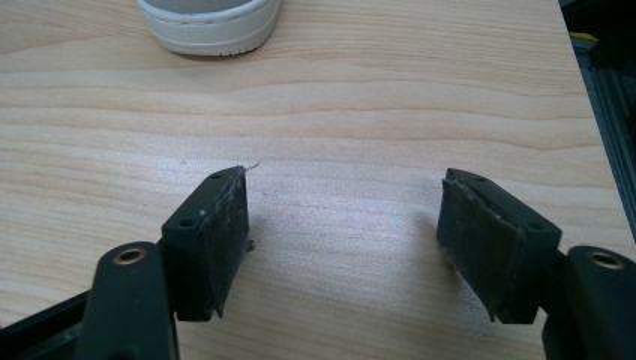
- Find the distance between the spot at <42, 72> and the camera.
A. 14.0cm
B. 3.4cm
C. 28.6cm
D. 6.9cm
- A.
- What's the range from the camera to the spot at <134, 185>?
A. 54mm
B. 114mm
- B.
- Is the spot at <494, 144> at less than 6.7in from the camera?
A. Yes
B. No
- A.
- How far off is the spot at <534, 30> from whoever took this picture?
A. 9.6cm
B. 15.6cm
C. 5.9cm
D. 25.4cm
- B.
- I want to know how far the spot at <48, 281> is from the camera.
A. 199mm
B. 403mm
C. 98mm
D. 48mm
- C.
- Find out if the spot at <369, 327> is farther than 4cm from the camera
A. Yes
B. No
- A.
